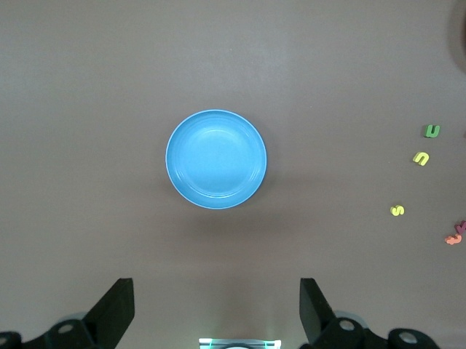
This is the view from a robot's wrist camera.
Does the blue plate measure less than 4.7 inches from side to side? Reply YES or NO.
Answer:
NO.
